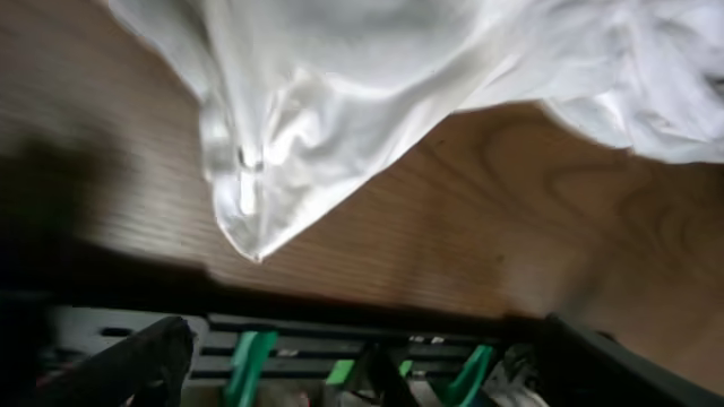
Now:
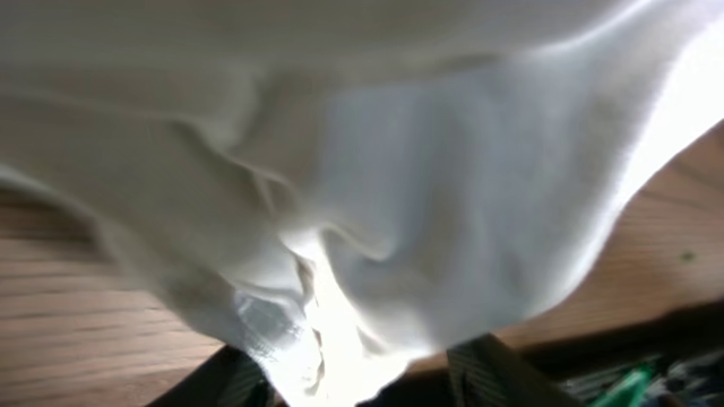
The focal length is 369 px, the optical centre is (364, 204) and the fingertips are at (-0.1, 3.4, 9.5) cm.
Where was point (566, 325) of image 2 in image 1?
[431, 293]
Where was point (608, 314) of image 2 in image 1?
[459, 296]
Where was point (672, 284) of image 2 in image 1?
[498, 282]
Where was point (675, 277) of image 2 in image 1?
[498, 275]
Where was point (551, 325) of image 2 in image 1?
[420, 288]
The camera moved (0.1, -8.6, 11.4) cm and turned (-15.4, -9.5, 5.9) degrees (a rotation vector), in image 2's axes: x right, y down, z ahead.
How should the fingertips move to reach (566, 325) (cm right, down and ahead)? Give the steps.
In image 1: (431, 293)
Lens distortion: small
Corrected for the turn = (431, 293) rotated by (15.4, 9.5, -5.9) degrees = (498, 183)
Shift in y = 183 - 325 = -142 px
Pixels from centre = 183 - 204 = -21 px
Depth = (focal length · move down - pixels from centre · move ahead) / shift = (369 · (-8.6) - (-21) · 11.4) / (-142) = (-3173.4 - (-239.4)) / (-142) = -2934 / (-142) = 20.7 cm
Right of the camera = (x - centre x) · depth / focal length = (566 - 364) · 20.7 / 369 = 11.3 cm
Down from the camera = (y - centre y) · depth / focal length = (325 - 204) · 20.7 / 369 = 6.8 cm
Offset = (right, down, depth) - fingertips = (11.3, 6.8, 20.7) - (-0.1, 3.4, 9.5) = (11.4, 3.4, 11.2) cm
If I closed now, would that point be between the fingertips? no
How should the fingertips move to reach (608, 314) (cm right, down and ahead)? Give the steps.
In image 1: (459, 296)
Lens distortion: small
Corrected for the turn = (459, 296) rotated by (15.4, 9.5, -5.9) degrees = (529, 184)
Shift in y = 184 - 314 = -130 px
Pixels from centre = 184 - 204 = -20 px
Depth = (focal length · move down - pixels from centre · move ahead) / shift = (369 · (-8.6) - (-20) · 11.4) / (-130) = (-3173.4 - (-228)) / (-130) = -2945.4 / (-130) = 22.7 cm
Right of the camera ≈ 15.2 cm
Down from the camera ≈ 6.9 cm
Offset = (right, down, depth) - fingertips = (15.2, 6.9, 22.7) - (-0.1, 3.4, 9.5) = (15.3, 3.5, 13.2) cm
If I closed now, would that point be between the fingertips? no
